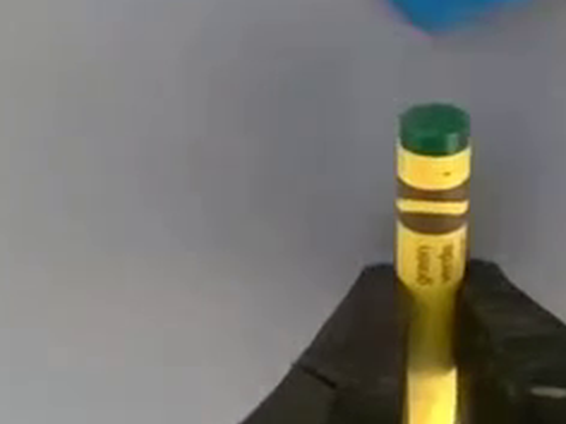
Q1. What's the depth to the surface at (303, 406)?
A: 5.7 inches
B: 2.7 inches
A1. B: 2.7 inches

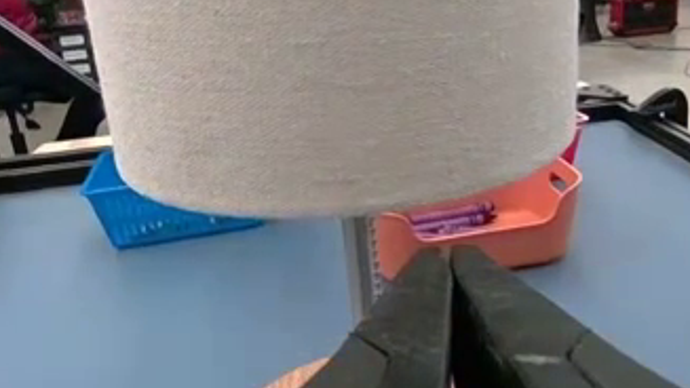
Q2. What's the depth to the surface at (653, 36)?
A: 287.1 inches
B: 190.4 inches
A2. B: 190.4 inches

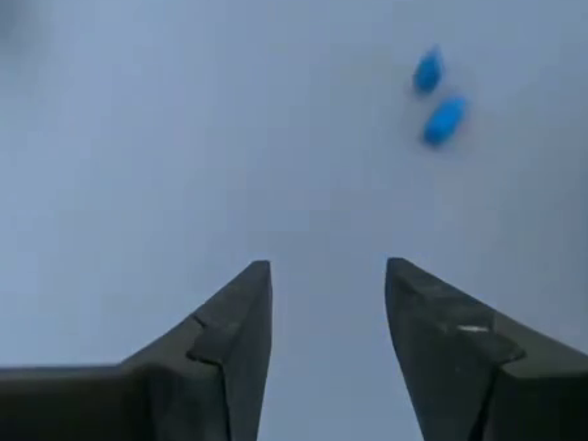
Q3. What's the depth to the surface at (183, 411)?
A: 1.8 inches
B: 3.2 inches
A3. A: 1.8 inches

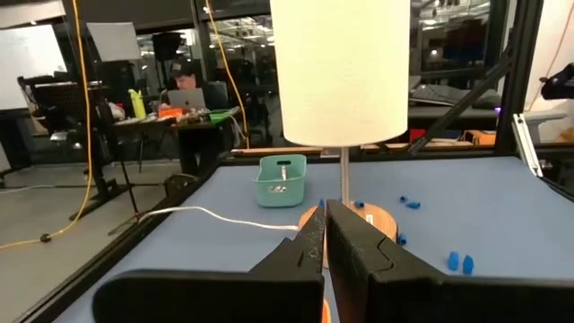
Q4. What's the depth to the surface at (105, 208)?
A: 65.7 inches
B: 101.7 inches
A4. B: 101.7 inches

